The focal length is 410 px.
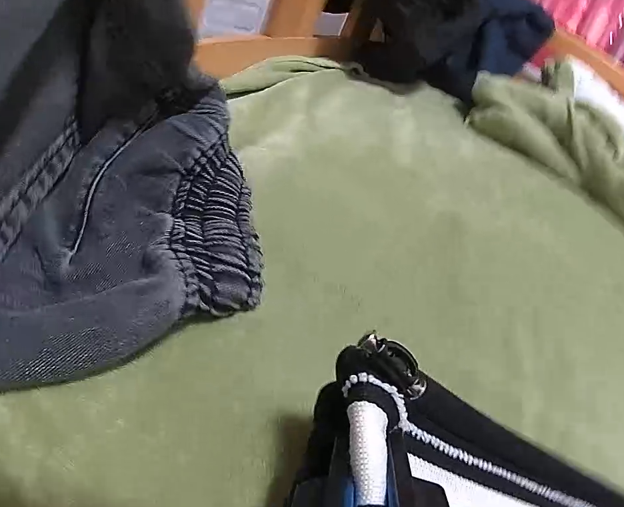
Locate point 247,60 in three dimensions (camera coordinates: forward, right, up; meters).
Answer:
(0.425, -0.077, 0.221)

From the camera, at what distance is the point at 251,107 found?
0.356 m

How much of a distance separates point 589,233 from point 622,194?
0.172 m

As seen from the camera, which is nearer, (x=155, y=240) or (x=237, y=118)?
(x=155, y=240)

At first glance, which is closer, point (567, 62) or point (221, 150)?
point (221, 150)

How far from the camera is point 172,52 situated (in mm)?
200

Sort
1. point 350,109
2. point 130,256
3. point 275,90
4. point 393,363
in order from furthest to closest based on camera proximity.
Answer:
1. point 350,109
2. point 275,90
3. point 130,256
4. point 393,363

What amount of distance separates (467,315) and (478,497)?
12.8cm

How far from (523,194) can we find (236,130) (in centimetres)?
32.8

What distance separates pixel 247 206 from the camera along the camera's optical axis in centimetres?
24.1

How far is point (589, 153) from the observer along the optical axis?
0.526 metres

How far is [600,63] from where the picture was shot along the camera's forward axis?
66.3 cm

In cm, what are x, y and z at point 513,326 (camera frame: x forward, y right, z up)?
(23.1, 12.5, -4.2)

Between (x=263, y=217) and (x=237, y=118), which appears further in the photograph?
(x=237, y=118)

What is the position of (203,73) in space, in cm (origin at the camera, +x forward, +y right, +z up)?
(24.5, -7.2, 12.0)

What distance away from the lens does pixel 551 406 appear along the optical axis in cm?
18.4

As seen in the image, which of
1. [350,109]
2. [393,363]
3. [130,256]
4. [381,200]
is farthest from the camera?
[350,109]

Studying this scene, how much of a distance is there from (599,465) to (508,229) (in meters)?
0.228

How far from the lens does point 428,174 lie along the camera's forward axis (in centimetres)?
37.5

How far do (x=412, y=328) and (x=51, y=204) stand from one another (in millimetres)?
203

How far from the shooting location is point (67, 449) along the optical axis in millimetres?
109

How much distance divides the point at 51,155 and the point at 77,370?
126mm

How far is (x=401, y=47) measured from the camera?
55.5cm
